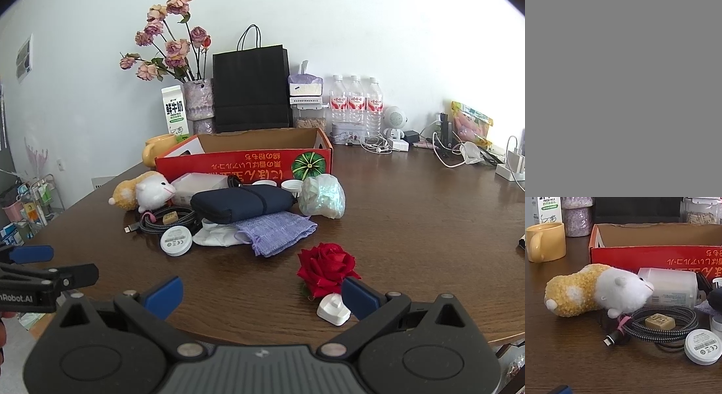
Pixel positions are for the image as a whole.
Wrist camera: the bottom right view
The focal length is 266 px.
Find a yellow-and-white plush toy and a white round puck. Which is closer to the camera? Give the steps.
Yellow-and-white plush toy: pixel (595, 295), depth ≈ 31.5 cm
White round puck: pixel (703, 347), depth ≈ 26.7 cm
Depths: 26.7 < 31.5
Closer: white round puck
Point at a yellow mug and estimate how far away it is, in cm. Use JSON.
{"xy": [546, 247], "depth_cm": 53.1}
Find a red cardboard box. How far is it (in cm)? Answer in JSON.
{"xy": [684, 258], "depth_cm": 40.4}
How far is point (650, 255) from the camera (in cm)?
39.1
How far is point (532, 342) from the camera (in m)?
0.289
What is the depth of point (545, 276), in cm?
47.2
